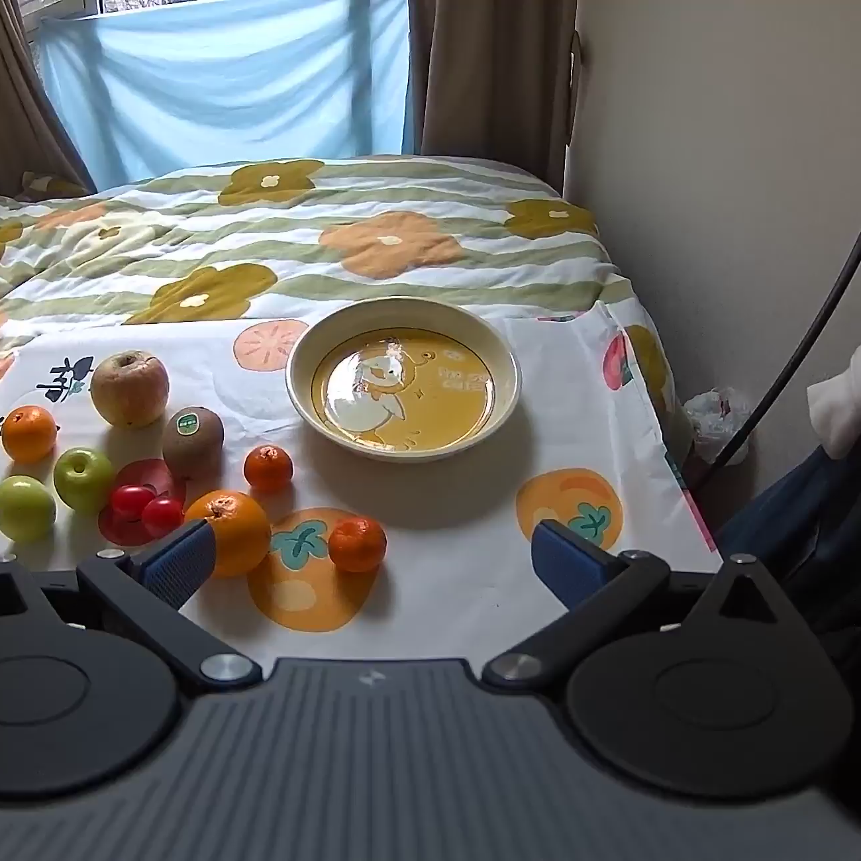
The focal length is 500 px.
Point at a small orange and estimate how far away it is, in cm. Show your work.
Location: (357, 544)
Edges: (327, 545), (387, 545)
Apparent size = 387 − 327 = 60 px
Real size ≈ 3.9 cm
Depth = focal length × real size / apparent size = 500 × 3.9 / 60 = 32.5 cm
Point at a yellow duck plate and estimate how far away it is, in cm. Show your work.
Location: (503, 371)
Edges: (285, 379), (520, 379)
Apparent size = 520 − 285 = 235 px
Real size ≈ 19.7 cm
Depth = focal length × real size / apparent size = 500 × 19.7 / 235 = 41.9 cm
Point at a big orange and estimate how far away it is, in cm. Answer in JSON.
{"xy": [231, 530], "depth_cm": 30.0}
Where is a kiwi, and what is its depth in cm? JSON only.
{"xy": [195, 434], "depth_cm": 36.7}
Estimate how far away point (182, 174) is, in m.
1.269
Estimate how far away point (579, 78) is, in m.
1.142
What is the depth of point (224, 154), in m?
1.529
